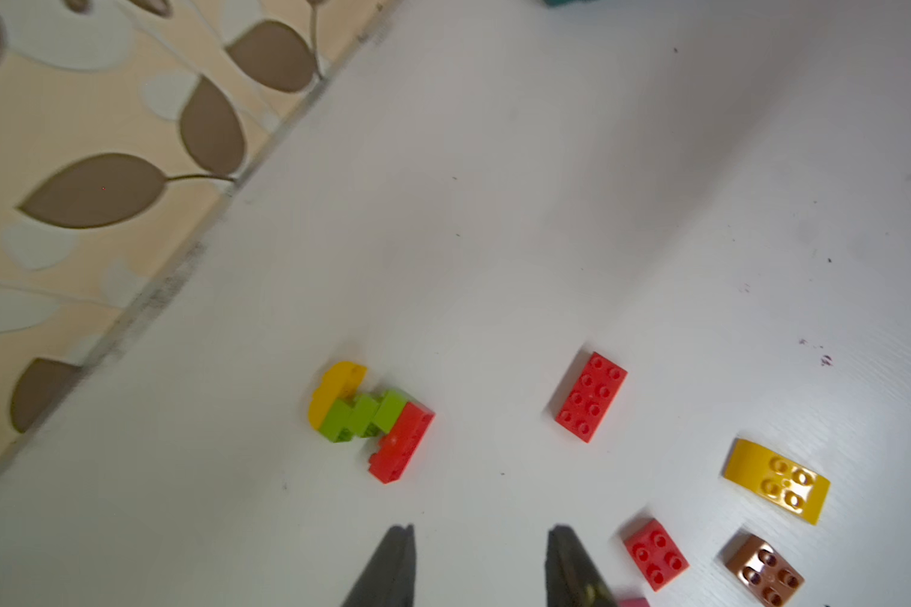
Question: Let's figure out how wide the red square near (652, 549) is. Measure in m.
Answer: 0.031 meters

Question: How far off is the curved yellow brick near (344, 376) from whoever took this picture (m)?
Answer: 0.362 meters

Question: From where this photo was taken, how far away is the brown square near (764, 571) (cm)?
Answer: 28.0 centimeters

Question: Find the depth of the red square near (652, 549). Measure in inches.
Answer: 11.6 inches

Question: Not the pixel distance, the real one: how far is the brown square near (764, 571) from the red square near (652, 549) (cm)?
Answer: 7.4 centimeters

